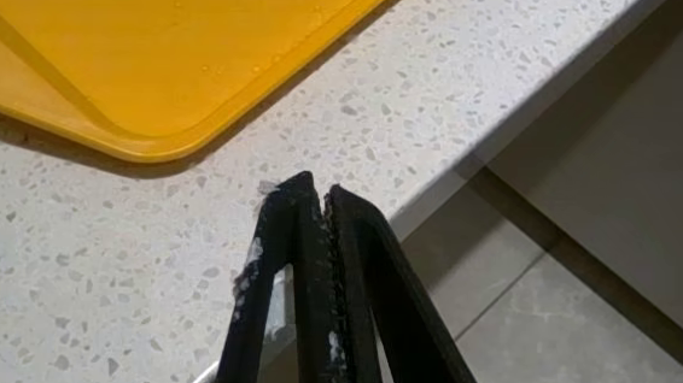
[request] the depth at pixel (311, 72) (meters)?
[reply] I'd estimate 0.282m.
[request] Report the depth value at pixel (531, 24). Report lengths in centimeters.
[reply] It's about 30.1cm away.
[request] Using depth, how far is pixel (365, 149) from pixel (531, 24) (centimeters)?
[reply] Approximately 8.3cm.
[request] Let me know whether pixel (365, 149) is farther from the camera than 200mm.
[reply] Yes.
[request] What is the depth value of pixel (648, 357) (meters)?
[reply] The camera is 1.136m from pixel (648, 357).
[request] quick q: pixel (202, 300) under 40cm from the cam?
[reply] Yes.
